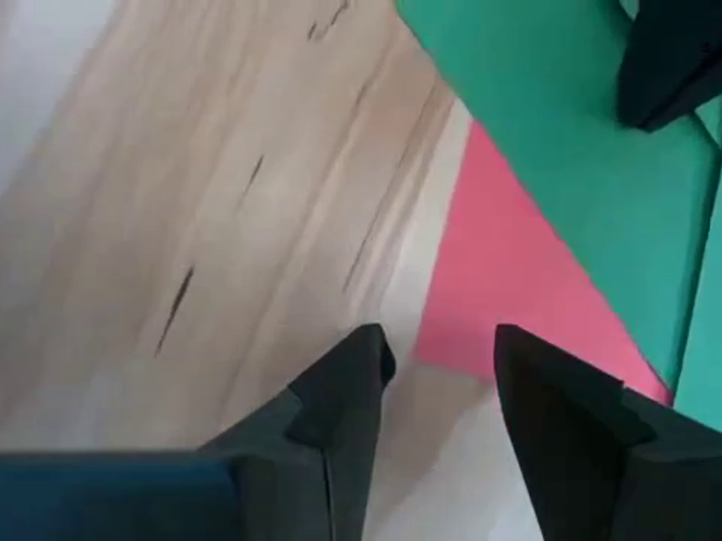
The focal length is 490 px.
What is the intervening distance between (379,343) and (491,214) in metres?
0.041

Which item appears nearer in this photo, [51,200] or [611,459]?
[611,459]

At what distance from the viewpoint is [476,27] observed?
0.380 ft

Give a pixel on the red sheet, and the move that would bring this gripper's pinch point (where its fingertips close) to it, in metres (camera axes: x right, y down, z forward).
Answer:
(518, 286), offset (0.019, -0.015, 0.005)

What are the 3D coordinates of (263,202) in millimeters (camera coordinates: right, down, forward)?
(-20, -14, 103)

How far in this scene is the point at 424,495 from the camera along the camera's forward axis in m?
0.105

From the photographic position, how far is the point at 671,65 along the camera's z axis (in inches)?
4.15

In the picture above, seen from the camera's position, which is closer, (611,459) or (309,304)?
(611,459)

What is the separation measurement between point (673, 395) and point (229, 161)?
0.122m

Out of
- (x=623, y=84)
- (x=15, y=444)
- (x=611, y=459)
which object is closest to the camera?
(x=611, y=459)

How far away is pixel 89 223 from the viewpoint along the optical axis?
0.096 m

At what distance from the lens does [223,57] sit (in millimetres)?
103

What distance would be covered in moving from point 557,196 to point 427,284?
41mm

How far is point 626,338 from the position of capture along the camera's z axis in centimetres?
11.8

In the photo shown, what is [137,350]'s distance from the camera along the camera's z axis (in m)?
0.096

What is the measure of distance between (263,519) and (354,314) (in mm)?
67

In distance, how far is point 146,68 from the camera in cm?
10.0

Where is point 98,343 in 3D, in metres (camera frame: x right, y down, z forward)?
(-0.049, 0.014, 0.095)
